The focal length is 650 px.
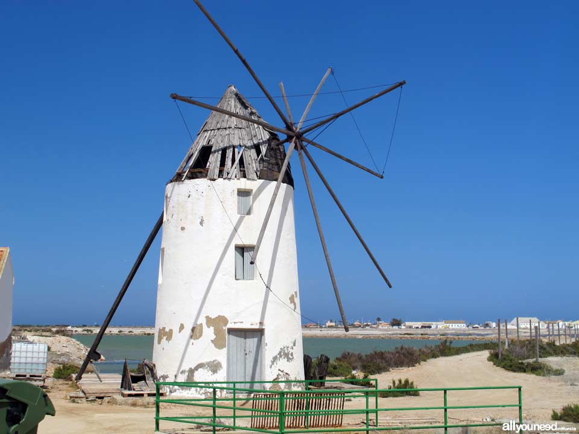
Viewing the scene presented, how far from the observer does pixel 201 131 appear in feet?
58.9

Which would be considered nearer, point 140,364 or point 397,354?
point 140,364

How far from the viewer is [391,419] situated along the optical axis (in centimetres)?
1358

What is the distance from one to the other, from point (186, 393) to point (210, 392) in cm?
68

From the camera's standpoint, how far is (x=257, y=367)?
15922 millimetres

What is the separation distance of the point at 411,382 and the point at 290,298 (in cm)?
604

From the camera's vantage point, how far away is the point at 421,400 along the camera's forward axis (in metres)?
17.6

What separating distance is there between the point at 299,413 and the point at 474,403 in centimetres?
744

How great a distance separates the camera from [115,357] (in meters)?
40.2

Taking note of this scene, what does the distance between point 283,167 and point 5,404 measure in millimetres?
9838

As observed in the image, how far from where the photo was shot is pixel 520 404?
37.0ft

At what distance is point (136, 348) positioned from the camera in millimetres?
55156

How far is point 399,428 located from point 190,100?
8.78 metres

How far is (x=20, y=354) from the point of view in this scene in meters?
18.9

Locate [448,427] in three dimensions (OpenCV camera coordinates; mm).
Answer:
(2699, 3580, 11070)

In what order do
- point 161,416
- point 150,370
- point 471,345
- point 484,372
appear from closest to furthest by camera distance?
1. point 161,416
2. point 150,370
3. point 484,372
4. point 471,345

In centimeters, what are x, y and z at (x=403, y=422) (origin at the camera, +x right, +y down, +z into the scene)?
(228, 410, 1298)

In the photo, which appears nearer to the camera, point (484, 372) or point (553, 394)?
point (553, 394)

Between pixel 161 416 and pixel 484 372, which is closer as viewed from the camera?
pixel 161 416

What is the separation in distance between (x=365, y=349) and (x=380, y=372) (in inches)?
1244

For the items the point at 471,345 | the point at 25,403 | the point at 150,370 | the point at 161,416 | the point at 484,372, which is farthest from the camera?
the point at 471,345

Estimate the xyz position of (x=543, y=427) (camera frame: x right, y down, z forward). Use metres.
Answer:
(4.71, 3.90, 12.11)

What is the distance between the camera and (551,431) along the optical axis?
39.2 ft
